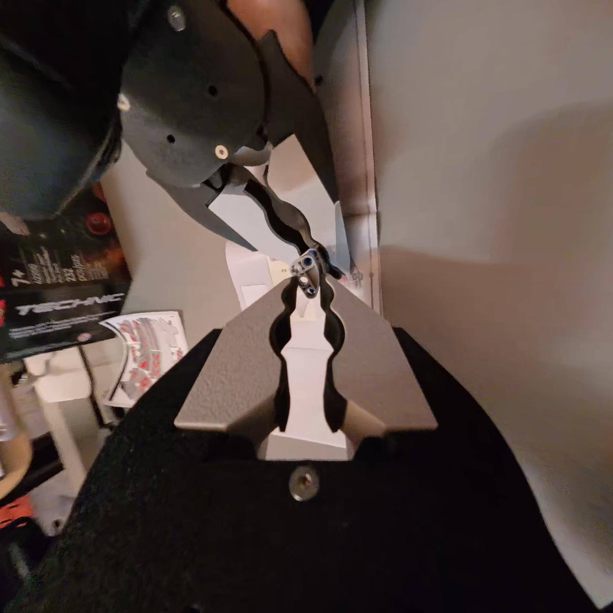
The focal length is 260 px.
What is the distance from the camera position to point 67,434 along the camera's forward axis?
1.433 feet

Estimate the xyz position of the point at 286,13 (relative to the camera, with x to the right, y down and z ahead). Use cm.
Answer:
(-0.8, -12.4, 10.8)

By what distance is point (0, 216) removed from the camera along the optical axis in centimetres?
21.2

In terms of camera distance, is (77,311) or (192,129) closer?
(192,129)

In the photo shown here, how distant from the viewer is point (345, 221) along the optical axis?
0.636 ft

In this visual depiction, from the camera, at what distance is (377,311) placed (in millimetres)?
197

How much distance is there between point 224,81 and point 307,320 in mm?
160

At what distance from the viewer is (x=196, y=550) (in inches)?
1.65

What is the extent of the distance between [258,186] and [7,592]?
2.139m

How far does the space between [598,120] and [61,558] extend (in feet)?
0.844

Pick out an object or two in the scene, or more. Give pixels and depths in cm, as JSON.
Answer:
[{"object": "dark set box", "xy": [59, 282], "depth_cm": 23.9}, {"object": "sticker sheet", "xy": [149, 348], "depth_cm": 31.0}]

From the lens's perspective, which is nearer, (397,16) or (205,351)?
(205,351)

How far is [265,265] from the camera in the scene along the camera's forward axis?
0.224m

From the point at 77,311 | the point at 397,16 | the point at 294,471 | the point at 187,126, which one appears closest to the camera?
the point at 294,471

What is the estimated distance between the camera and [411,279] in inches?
7.26

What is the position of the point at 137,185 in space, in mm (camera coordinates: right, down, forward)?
(-177, -127, 269)

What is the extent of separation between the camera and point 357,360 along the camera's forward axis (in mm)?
83

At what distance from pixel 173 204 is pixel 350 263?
0.619ft
